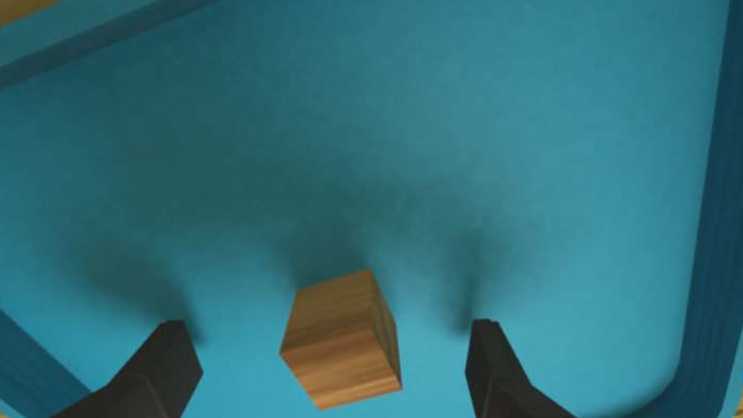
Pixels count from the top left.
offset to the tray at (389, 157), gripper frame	18 millimetres to the right, then 60 millimetres up, then 11 millimetres forward.
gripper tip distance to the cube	26 millimetres.
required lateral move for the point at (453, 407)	Right.
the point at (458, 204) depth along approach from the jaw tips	11 millimetres.
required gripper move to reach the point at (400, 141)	21 millimetres to the right, then 64 millimetres up, then 11 millimetres forward.
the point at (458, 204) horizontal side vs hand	Right.
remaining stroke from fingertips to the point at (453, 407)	11 millimetres.
